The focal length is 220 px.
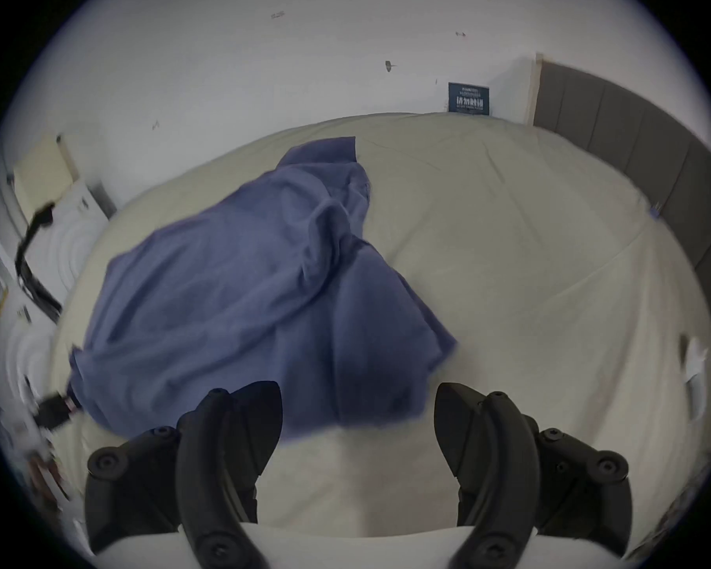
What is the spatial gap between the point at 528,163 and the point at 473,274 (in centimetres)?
32.8

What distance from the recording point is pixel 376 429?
12.2cm

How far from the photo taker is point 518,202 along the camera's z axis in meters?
0.23

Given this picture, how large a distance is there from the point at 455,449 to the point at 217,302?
0.22 meters

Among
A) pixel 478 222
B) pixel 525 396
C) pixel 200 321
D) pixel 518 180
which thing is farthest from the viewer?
pixel 518 180

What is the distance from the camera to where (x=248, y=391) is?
88 mm

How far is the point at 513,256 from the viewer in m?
0.18

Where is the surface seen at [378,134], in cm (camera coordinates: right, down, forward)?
(4.8, -33.7, 42.6)

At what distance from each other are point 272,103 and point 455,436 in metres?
0.94

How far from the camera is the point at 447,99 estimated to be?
589 mm

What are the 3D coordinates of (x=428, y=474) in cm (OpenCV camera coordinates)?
(4.4, 11.6, 9.9)

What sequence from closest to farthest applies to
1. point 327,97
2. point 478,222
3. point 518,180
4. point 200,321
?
point 200,321, point 478,222, point 518,180, point 327,97

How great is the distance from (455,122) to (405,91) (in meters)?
0.28

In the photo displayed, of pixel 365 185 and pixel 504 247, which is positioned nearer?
pixel 504 247

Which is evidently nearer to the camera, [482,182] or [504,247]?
[504,247]

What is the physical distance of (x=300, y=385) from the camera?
13.4 cm

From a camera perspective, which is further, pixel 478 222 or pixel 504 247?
pixel 478 222

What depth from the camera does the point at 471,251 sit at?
19.2cm

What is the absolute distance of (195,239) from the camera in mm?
264

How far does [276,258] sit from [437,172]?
25.3 centimetres

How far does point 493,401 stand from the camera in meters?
0.07

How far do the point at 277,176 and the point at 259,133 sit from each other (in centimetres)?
65.5

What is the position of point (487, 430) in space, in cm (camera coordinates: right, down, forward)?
(4.6, 5.1, 5.8)
